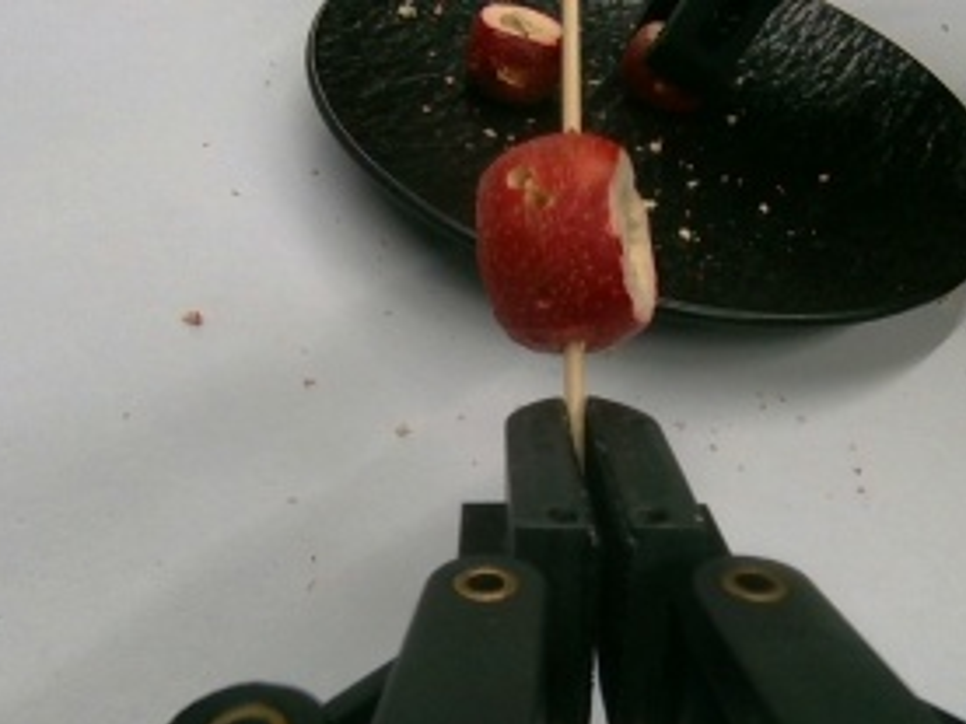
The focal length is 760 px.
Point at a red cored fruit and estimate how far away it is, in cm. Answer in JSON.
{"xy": [561, 208], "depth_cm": 8.4}
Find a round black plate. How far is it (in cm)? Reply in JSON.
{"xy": [824, 183], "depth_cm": 22.7}
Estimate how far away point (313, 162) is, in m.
0.22
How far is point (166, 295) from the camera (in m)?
0.18
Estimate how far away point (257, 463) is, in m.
0.15
